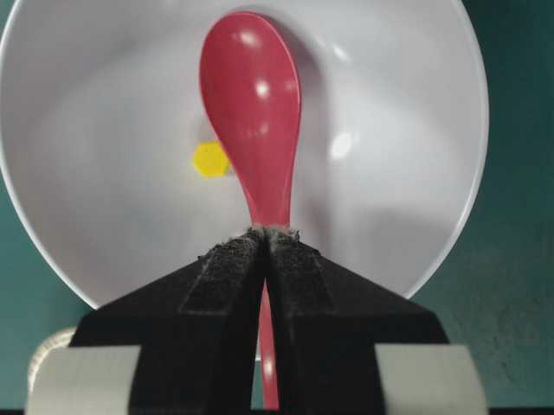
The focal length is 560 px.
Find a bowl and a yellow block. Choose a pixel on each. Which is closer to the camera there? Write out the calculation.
Bowl: at (407, 173), depth ≈ 19.3 cm
Yellow block: at (209, 159), depth ≈ 21.5 cm
Depths: 19.3 < 21.5
Closer: bowl
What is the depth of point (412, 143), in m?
0.192
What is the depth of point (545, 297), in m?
0.244
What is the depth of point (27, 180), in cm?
17.9
